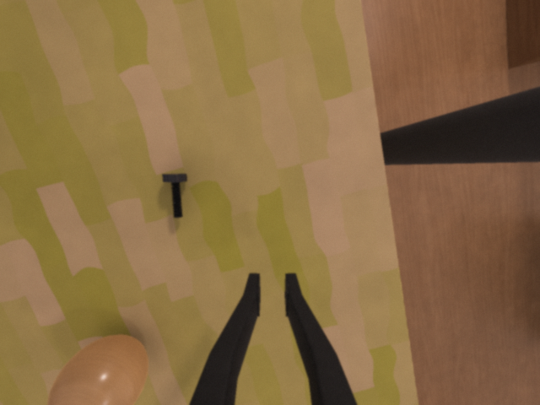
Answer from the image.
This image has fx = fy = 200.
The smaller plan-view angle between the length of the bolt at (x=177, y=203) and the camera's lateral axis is 90 deg.
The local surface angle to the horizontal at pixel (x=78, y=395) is 36 deg.
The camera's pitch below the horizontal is 80 deg.
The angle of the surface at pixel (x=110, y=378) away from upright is 27 deg.
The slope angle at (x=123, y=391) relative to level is 63 deg.
